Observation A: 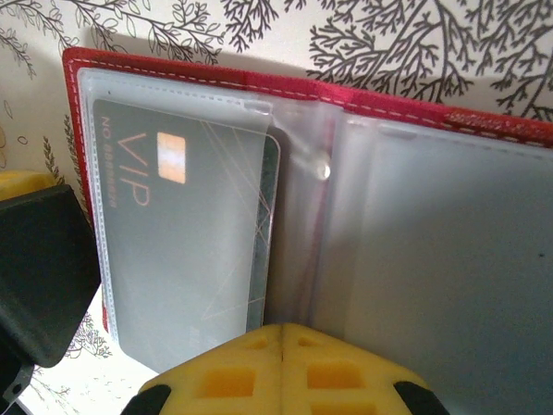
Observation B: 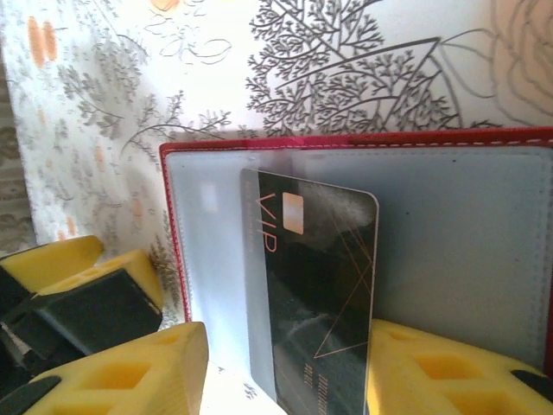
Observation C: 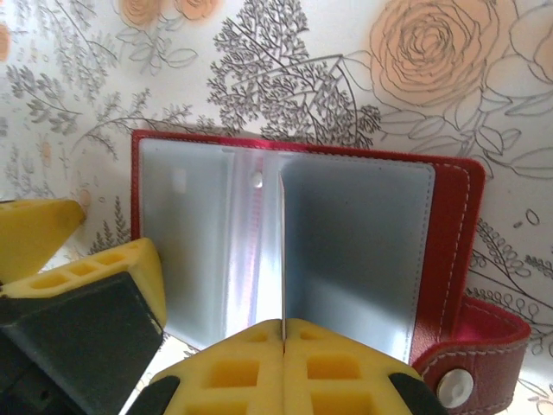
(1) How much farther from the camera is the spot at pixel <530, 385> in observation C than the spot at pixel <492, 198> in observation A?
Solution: 3.5 cm.
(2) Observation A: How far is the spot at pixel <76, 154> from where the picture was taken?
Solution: 12.3 cm.
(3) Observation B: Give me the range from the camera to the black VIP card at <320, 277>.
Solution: 9.5 cm.
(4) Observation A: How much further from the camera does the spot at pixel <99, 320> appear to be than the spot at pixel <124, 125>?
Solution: 6.1 cm.
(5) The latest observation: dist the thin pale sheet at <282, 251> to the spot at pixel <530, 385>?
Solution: 8.4 cm.
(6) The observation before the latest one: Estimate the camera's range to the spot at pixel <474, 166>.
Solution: 6.9 cm.
